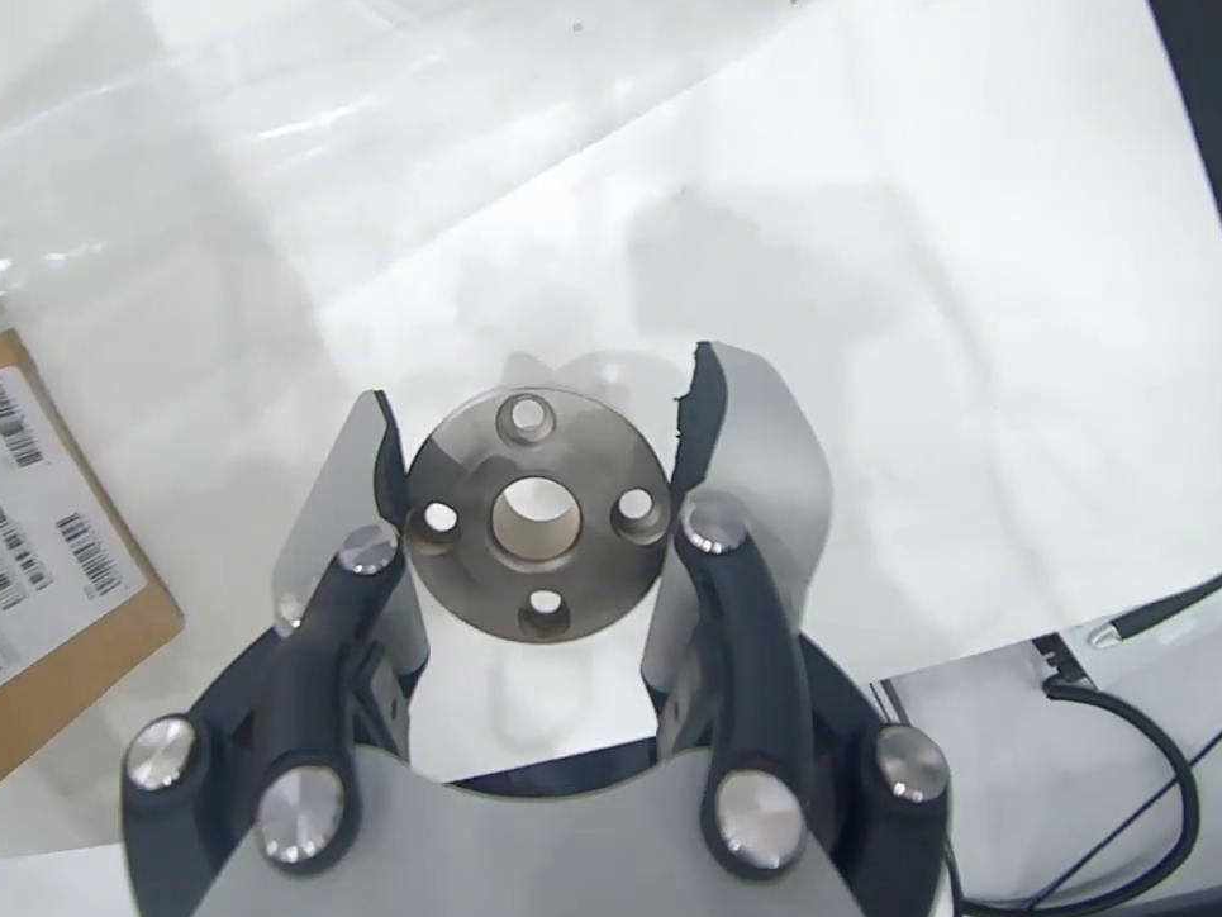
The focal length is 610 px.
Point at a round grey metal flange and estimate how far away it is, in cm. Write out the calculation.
Location: (550, 560)
Edge pixels: (539, 388), (539, 641)
Size in the image = 641 − 388 = 253 px
Actual size ≈ 4.9 cm
Depth = focal length × actual size ÷ size in the image = 610 × 4.9 ÷ 253 = 11.8 cm
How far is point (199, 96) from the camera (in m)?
0.185
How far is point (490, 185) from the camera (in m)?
0.171
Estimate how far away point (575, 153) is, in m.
0.163
